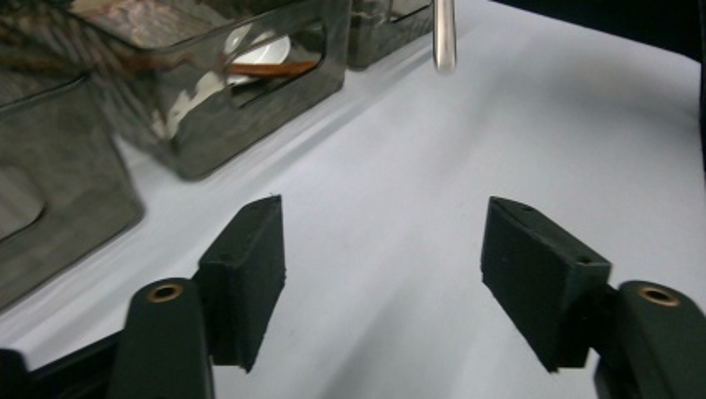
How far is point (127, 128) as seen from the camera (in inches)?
8.09

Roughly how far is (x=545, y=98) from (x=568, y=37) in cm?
16.9

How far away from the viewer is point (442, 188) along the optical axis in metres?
0.222

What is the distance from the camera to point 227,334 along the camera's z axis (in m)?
0.070

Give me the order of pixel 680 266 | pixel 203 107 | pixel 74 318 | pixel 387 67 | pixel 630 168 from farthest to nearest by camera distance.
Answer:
pixel 387 67, pixel 630 168, pixel 680 266, pixel 203 107, pixel 74 318

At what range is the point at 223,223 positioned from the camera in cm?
18.6

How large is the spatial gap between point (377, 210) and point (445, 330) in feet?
0.240

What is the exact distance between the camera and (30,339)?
13.9 centimetres

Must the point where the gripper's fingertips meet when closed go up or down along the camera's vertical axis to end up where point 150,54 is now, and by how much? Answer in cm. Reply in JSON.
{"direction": "up", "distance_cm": 6.7}

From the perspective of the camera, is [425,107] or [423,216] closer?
[423,216]

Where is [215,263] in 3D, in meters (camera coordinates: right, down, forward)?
(-0.026, 0.012, 0.067)

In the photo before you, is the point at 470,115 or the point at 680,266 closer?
the point at 680,266

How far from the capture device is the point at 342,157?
0.231 m

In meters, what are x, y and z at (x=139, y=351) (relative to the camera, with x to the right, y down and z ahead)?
(-0.031, 0.022, 0.052)

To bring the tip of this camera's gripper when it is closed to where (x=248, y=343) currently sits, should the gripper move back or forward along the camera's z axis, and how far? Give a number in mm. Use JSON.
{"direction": "back", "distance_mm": 42}

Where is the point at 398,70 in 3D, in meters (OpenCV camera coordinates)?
(0.040, -0.114, 0.318)

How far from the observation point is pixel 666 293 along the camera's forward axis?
0.209 ft

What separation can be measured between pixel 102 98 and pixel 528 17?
1.539 feet

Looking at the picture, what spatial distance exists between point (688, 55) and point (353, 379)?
53.5 centimetres

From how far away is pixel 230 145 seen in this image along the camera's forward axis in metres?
0.209

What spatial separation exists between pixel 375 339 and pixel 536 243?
97mm

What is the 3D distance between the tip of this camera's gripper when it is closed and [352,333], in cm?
6.5

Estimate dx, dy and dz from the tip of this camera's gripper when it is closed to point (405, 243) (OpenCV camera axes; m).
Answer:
(0.018, 0.016, 0.077)

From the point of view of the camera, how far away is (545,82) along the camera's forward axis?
13.16 inches

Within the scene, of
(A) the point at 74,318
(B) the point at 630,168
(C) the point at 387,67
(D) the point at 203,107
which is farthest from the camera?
(C) the point at 387,67

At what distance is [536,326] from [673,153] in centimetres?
29.5

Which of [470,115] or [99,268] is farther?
[470,115]
